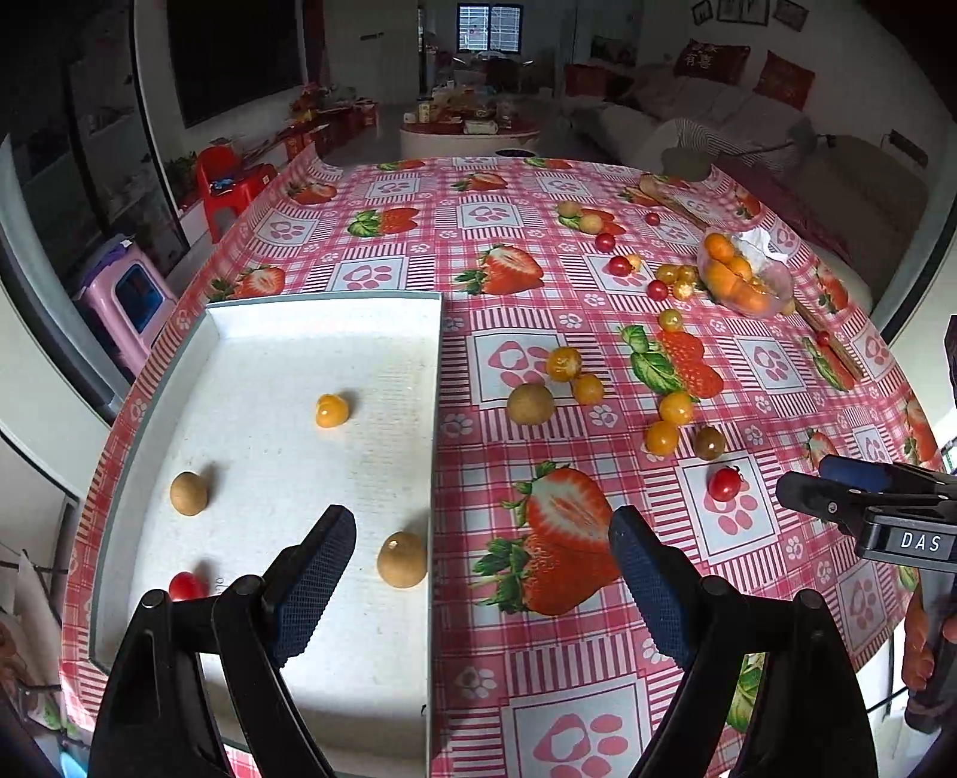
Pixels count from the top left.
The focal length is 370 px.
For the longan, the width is 29 mm.
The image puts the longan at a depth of 211 mm.
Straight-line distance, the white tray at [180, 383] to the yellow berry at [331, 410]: 141 mm.
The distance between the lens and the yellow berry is 207 mm.
